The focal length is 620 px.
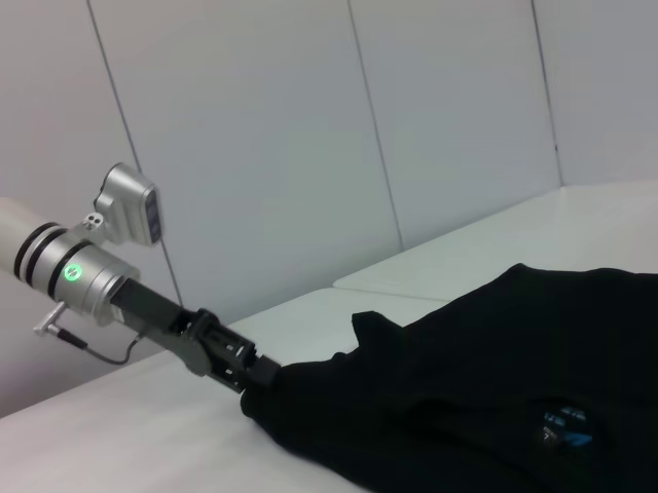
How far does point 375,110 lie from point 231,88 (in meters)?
0.250

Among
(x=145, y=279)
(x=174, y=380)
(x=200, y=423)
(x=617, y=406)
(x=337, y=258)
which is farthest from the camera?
(x=337, y=258)

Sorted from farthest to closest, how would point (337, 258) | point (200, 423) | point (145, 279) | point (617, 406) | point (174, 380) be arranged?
point (337, 258) → point (145, 279) → point (174, 380) → point (200, 423) → point (617, 406)

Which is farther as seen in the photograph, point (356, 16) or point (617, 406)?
point (356, 16)

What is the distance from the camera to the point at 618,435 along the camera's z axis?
0.378 m

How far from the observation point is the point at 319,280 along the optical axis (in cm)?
100.7

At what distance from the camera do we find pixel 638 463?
0.347 metres

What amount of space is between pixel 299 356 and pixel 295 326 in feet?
0.394

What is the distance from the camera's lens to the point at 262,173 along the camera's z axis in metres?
0.947

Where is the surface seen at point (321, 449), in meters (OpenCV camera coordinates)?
(-0.010, 0.145, 0.449)

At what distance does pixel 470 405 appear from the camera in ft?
1.484

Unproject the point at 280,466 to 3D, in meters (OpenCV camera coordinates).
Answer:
(-0.040, 0.158, 0.452)

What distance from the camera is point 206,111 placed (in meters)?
0.900

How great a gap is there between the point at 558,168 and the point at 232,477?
3.273 ft

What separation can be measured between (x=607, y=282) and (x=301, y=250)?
475 mm

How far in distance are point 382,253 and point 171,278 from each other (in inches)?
14.26

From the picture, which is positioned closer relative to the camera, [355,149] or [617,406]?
[617,406]

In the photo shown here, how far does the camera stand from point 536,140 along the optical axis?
1.213 metres

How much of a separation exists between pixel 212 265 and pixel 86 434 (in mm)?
353

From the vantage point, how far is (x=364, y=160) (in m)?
1.033

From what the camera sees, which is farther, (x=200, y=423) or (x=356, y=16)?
(x=356, y=16)

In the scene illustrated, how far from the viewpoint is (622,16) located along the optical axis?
3.397 ft

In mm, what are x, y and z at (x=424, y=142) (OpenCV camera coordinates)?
(155, -185, 1088)
